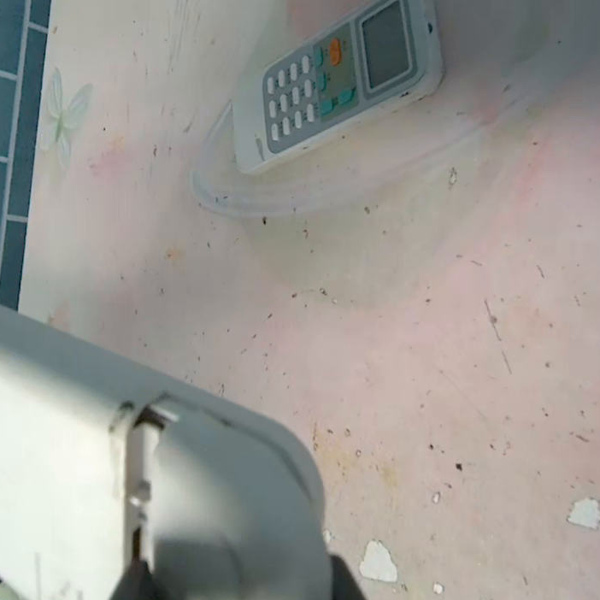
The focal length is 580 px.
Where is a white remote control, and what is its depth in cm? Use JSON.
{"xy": [370, 63], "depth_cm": 28.7}
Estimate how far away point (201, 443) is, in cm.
8.1
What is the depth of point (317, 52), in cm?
31.3
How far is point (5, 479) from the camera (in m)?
0.105
